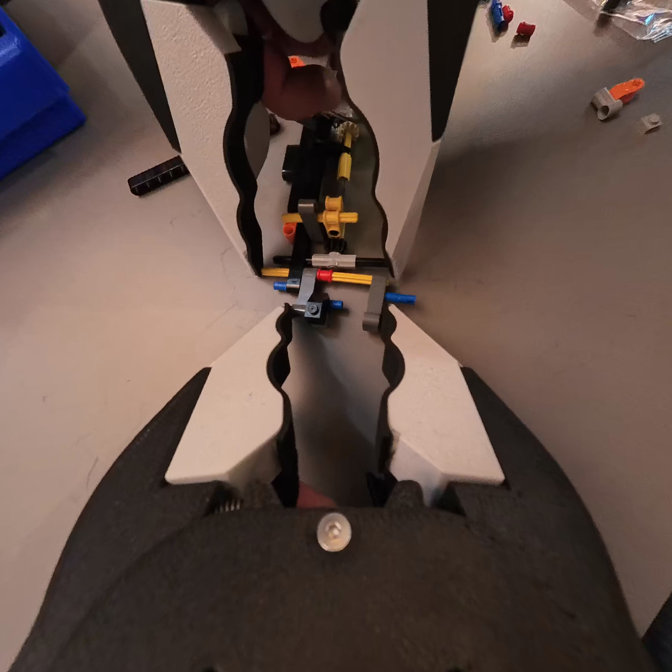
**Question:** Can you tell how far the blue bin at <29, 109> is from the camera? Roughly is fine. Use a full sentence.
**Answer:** The distance between the lens and the blue bin at <29, 109> is 16 cm.

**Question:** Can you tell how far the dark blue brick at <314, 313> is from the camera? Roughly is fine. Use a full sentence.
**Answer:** The distance between the lens and the dark blue brick at <314, 313> is 14 cm.

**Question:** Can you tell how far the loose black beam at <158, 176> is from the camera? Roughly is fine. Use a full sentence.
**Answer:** The distance between the lens and the loose black beam at <158, 176> is 18 cm.

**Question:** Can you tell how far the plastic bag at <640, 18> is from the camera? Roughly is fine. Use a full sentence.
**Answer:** The distance between the lens and the plastic bag at <640, 18> is 18 cm.

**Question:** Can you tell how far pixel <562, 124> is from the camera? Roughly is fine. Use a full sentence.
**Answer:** The distance between the lens and pixel <562, 124> is 17 cm.

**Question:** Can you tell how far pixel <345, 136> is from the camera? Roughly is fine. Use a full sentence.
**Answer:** The distance between the lens and pixel <345, 136> is 17 cm.

